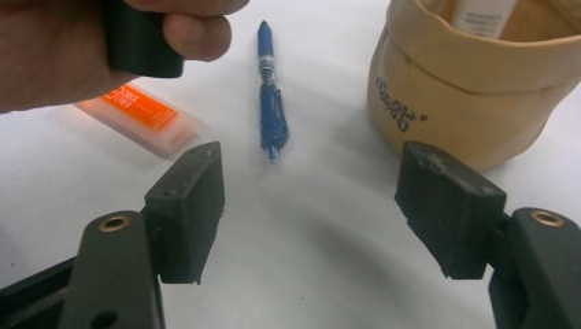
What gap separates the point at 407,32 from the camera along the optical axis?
112 millimetres

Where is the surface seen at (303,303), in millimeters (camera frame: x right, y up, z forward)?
(6, -57, 122)

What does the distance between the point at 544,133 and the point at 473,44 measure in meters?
0.107

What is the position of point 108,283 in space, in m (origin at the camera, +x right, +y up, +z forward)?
(-0.032, -0.021, 0.052)

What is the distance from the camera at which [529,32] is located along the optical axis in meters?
0.132

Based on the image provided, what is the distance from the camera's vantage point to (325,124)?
0.181 meters

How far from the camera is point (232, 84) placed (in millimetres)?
214

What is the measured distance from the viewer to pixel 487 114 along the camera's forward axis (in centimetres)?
10.6

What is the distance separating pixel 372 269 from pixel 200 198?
0.274 ft

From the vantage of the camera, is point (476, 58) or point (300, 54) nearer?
point (476, 58)

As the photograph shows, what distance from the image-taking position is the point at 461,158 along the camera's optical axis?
0.413 feet

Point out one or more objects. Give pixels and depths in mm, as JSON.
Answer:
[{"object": "flat orange rectangular case", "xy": [137, 117], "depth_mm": 181}, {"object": "clip", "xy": [270, 96], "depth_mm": 188}]

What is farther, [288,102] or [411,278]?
[288,102]

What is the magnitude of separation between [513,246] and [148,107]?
0.189 metres

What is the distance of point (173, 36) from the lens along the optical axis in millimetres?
109

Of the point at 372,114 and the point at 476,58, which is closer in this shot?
the point at 476,58

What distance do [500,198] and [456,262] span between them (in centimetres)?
1.9

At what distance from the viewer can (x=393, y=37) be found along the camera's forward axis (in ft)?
0.395
